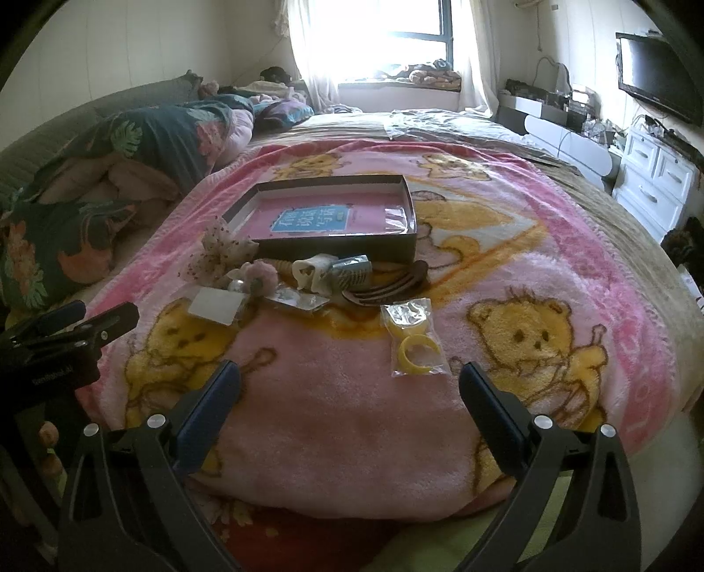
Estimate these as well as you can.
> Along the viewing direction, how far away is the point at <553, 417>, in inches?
6.7
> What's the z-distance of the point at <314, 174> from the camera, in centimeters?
61.4
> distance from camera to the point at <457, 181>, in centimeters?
53.9
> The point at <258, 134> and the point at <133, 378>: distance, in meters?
1.334
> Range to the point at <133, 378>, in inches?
9.0
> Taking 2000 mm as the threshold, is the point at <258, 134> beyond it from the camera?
no
